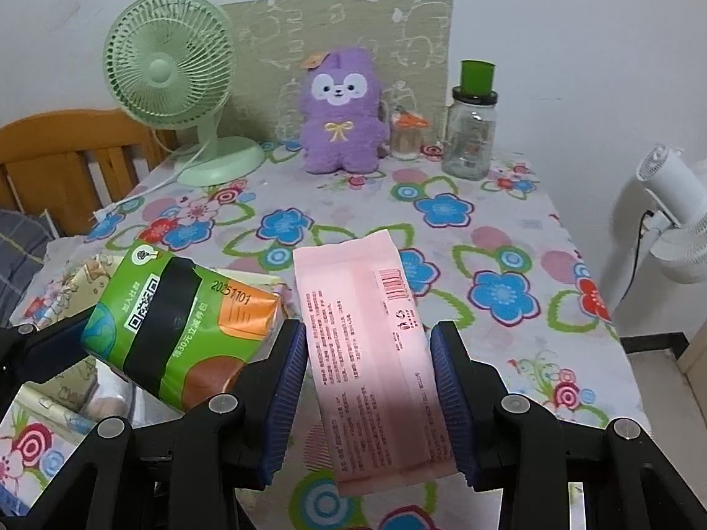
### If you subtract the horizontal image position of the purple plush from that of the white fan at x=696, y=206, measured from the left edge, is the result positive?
yes

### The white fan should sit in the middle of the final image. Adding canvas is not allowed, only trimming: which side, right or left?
left

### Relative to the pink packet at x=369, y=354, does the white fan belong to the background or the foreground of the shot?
the background

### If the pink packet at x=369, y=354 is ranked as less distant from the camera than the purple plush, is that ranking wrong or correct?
correct

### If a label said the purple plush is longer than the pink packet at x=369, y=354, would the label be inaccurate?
no

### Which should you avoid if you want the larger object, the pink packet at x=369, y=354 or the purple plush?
the pink packet

